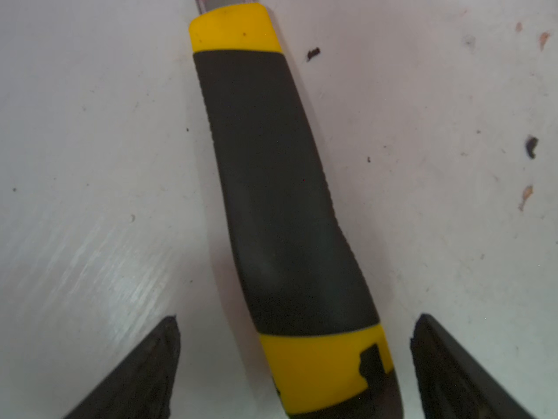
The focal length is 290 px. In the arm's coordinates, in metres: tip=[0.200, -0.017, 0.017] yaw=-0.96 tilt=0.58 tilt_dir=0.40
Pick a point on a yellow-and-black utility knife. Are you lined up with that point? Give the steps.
Yellow-and-black utility knife: at (306, 294)
Going straight down, the gripper lands at: (290, 338)
Offset right in the picture ≈ 0.004 m
Offset up in the picture ≈ 0.014 m
Picture right, in the arm's axes = (cos(yaw), sin(yaw)) = (cos(-0.96), sin(-0.96)) = (0.574, -0.819)
Picture up, in the arm's axes = (-sin(yaw), cos(yaw)) = (0.819, 0.574)
Move = offset right · picture right + offset up · picture up = 0.004 · (0.574, -0.819) + 0.014 · (0.819, 0.574) = (0.014, 0.005) m
Goal = tip + move = (0.200, -0.017) + (0.014, 0.005) = (0.214, -0.012) m
Distance to move = √(0.014² + 0.005²) = 0.015 m
Lined up (within 0.02 m)? 0.015 < 0.02, so yes
